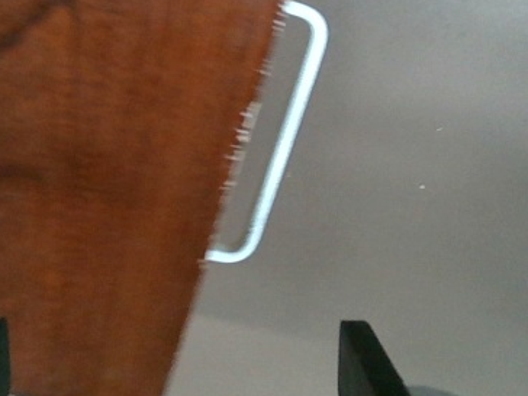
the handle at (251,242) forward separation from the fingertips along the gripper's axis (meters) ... 0.356
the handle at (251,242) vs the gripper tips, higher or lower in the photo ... higher
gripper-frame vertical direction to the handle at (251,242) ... down
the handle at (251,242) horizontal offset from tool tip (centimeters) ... right 4.9
